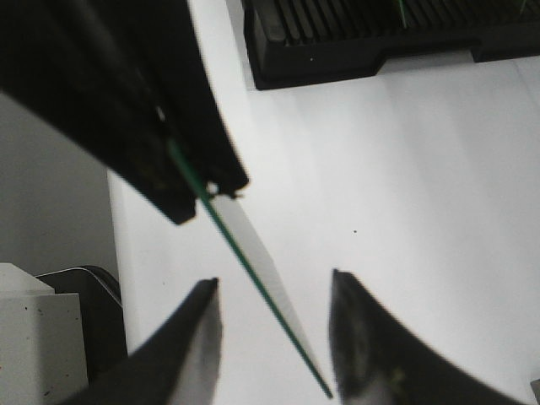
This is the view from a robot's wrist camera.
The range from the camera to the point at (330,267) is 258 millimetres.
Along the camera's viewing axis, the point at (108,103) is 63 millimetres out.
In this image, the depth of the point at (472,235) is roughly 277 millimetres.
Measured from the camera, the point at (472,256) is 271 millimetres away.
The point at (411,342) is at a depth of 79 millimetres.
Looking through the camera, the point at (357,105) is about 307 millimetres away.
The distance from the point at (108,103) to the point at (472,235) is 269 millimetres.
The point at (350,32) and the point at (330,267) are 160 millimetres apart.
